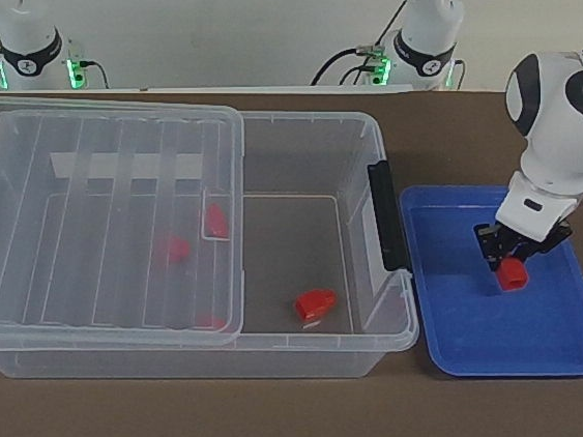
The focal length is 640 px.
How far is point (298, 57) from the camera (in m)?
1.977
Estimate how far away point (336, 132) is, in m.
1.191
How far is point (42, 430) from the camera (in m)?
0.864
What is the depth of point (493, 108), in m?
1.228
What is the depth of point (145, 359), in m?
0.920
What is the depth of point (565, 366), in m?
0.914
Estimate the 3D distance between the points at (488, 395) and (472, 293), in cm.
16.1
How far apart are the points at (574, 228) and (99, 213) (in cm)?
77.9
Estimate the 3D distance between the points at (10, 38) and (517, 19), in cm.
147.0
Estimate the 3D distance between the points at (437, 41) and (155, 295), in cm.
82.3
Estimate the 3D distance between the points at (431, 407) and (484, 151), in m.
0.506
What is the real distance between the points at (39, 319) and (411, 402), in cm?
52.2
